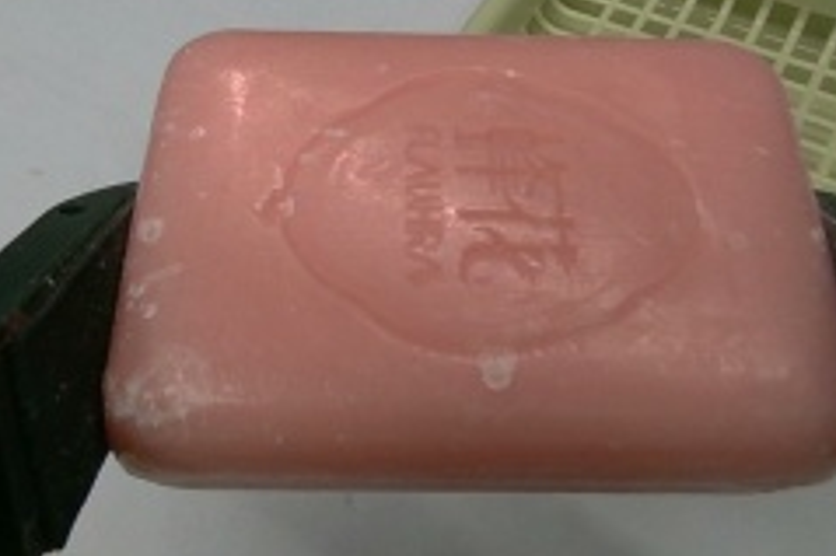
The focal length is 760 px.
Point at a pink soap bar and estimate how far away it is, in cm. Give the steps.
Position in the image: (484, 281)
Edges: (129, 257), (832, 265)
Size in pixels = √((832 − 129)² + (265 − 257)²) = 703 px
Real size ≈ 7.2 cm
Distance from the camera = focal length × real size / size in pixels = 760 × 7.2 / 703 = 7.8 cm
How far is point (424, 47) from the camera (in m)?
0.09
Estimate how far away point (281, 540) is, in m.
0.17
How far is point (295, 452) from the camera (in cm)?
7.0
